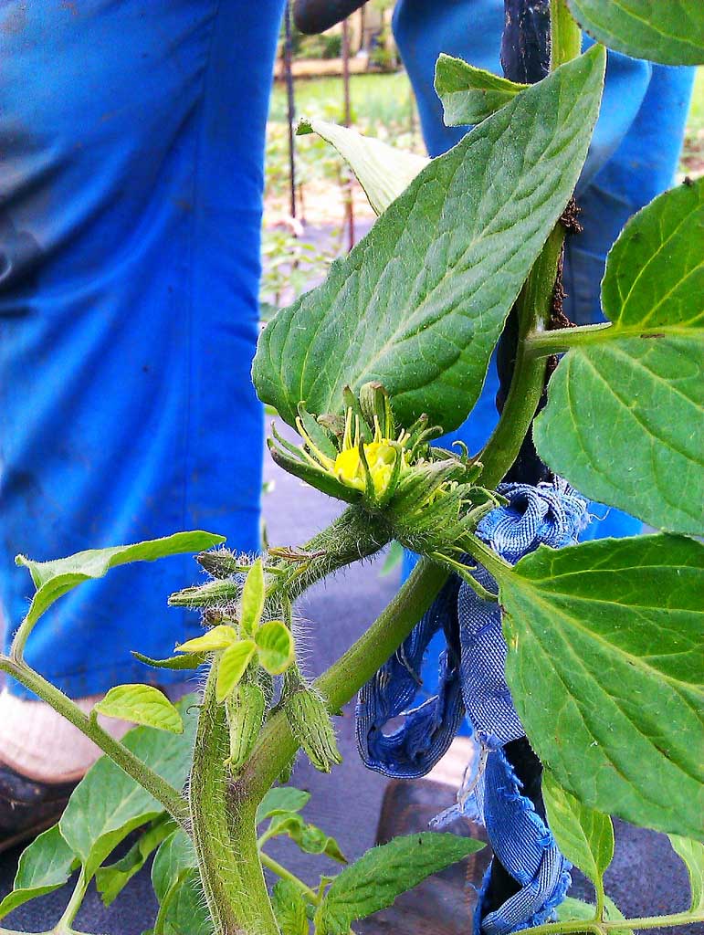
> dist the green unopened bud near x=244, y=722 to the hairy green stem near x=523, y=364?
Roughly 0.091 meters in a straight line.
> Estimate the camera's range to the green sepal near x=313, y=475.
The green sepal near x=313, y=475 sits about 0.244 meters away.
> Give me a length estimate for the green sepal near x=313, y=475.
Roughly 0.019 meters at its longest.
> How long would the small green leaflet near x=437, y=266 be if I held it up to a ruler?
It's 0.093 meters long.
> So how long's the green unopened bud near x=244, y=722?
It measures roughly 0.017 meters.
